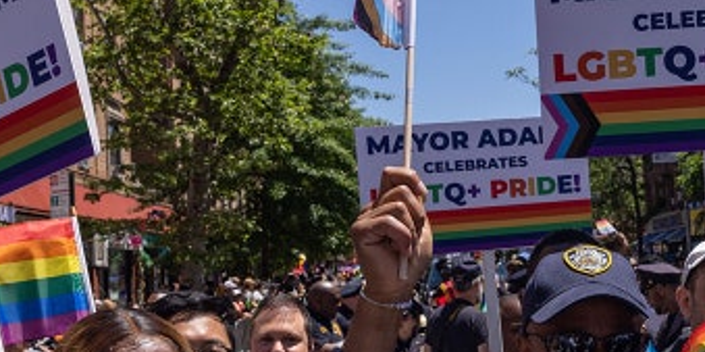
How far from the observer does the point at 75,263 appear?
16.6 ft

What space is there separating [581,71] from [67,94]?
6.14 feet

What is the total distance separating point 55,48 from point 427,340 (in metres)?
4.02

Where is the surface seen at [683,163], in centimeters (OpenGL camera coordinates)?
(1009, 40, -3408)

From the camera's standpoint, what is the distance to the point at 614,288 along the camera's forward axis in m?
2.28

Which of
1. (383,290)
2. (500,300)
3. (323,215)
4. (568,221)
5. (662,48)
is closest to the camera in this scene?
(383,290)

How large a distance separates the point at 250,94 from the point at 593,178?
86.4 ft

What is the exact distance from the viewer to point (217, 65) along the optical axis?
2000 centimetres

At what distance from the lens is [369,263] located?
6.70 feet

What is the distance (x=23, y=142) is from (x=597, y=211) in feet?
160

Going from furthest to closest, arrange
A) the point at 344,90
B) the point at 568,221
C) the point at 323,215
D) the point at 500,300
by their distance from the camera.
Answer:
the point at 344,90 > the point at 323,215 > the point at 568,221 > the point at 500,300

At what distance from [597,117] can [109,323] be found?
6.98 ft

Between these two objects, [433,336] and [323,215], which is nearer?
[433,336]

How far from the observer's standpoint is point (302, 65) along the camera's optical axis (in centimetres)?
2272

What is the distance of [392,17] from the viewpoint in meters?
3.34

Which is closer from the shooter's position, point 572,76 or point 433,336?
point 572,76

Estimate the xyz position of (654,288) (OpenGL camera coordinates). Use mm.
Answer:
(2099, -780, -7761)

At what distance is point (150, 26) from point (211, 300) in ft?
51.1

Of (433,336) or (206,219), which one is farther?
(206,219)

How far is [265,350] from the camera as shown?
4.61 metres

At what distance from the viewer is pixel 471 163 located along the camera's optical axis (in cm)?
781

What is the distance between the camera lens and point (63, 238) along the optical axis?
16.6 ft

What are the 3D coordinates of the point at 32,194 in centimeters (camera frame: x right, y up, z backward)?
(-765, -47, -2839)
